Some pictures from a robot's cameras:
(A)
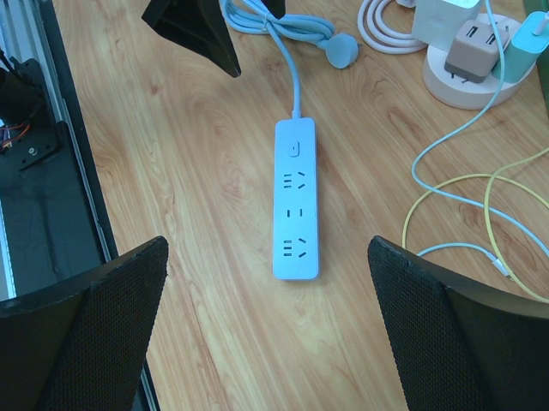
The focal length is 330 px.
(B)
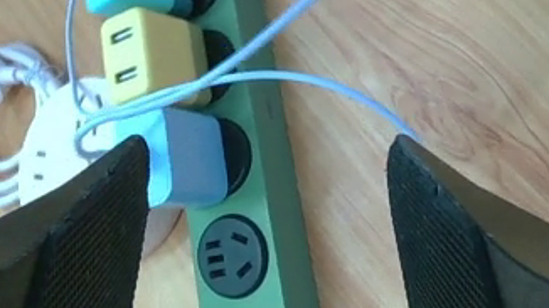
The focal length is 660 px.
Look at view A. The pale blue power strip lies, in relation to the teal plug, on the left side of it in the image.
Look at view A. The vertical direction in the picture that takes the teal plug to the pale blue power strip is down.
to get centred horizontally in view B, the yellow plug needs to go right.
